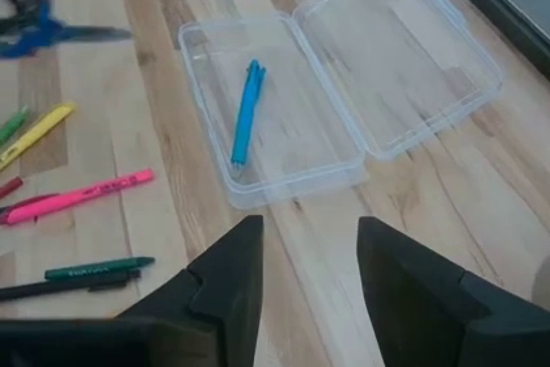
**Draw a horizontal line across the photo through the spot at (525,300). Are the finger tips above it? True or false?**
true

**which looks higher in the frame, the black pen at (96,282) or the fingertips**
the fingertips

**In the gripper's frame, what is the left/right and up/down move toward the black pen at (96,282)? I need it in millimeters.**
left 151mm, then down 155mm

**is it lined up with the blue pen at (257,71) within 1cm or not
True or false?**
false

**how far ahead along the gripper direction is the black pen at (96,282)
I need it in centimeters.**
18.8cm

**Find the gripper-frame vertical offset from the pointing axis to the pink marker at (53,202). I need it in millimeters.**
down 112mm

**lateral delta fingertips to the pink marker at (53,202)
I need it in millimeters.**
left 206mm

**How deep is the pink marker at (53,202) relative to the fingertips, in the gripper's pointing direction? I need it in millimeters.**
244mm

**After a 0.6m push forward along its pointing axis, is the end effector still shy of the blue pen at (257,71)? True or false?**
false

